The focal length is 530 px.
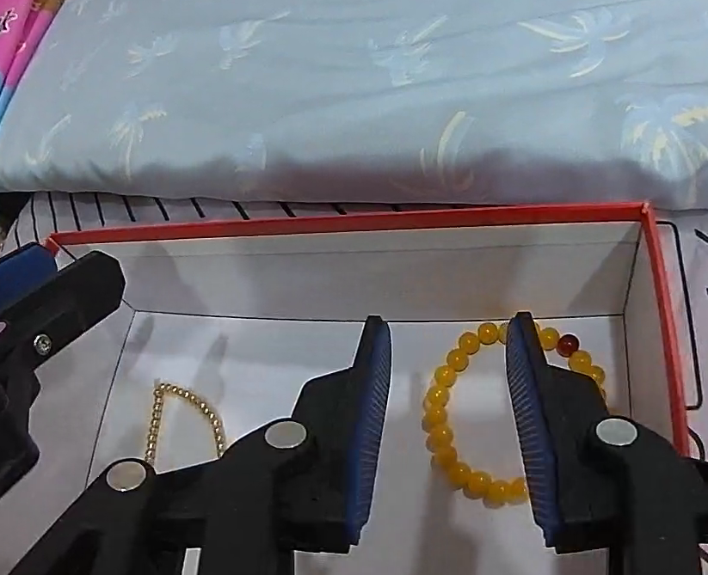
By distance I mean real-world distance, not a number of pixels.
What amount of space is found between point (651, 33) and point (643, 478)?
0.663 feet

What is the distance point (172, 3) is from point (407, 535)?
0.373 m

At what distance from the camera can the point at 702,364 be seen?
15.3cm

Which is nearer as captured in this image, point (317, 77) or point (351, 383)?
point (351, 383)

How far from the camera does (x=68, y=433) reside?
23.3cm

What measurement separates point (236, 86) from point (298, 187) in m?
0.080

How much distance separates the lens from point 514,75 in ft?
0.658

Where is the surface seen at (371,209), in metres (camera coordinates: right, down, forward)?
(0.007, -0.033, 0.227)

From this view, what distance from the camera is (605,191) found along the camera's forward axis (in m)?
0.174

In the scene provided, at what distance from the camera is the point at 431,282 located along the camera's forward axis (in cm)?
17.4

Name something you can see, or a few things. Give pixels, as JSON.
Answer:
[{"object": "amber bead bracelet", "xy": [487, 416]}]

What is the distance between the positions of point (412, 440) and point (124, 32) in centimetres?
35.3

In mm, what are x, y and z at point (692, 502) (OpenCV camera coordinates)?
(44, 32, 59)

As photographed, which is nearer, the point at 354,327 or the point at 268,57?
the point at 354,327

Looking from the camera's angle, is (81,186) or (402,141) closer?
(402,141)

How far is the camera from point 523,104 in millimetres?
191

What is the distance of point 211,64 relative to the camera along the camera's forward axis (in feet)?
0.909

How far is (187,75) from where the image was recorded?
0.280 meters
